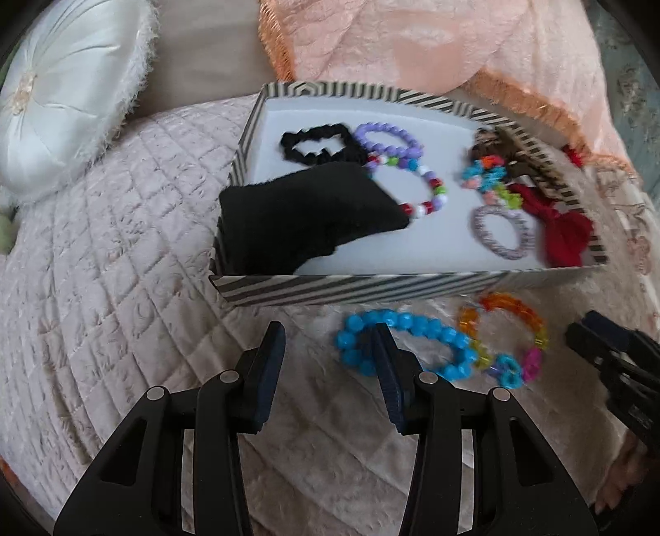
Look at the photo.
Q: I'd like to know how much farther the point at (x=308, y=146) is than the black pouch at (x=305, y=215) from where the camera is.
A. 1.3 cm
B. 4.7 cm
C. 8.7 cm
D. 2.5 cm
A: C.
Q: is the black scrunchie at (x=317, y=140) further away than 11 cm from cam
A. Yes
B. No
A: A.
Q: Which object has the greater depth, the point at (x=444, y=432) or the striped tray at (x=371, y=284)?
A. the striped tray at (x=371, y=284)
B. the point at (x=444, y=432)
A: A.
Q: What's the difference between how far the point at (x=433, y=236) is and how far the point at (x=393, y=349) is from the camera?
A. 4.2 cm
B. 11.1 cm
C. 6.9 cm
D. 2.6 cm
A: C.
